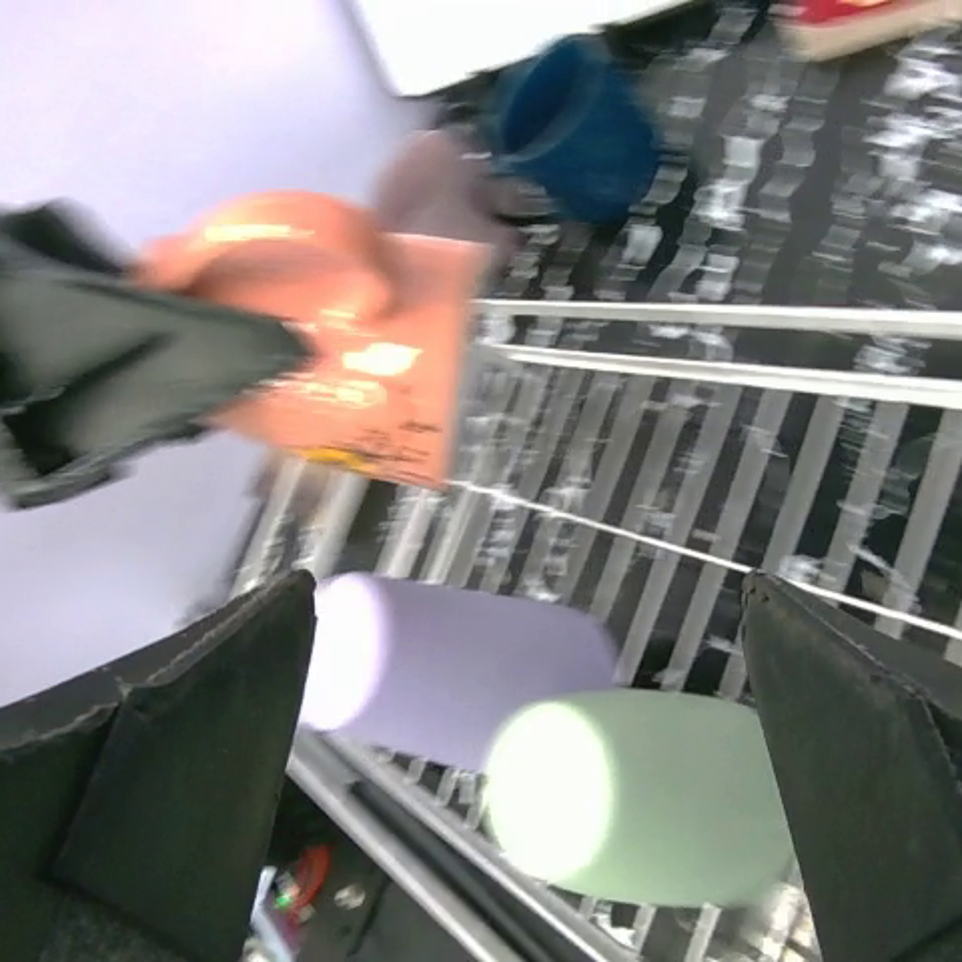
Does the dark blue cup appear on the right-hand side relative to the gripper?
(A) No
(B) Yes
(B) Yes
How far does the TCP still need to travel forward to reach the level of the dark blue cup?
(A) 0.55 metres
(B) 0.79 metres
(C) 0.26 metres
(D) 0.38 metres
(D) 0.38 metres
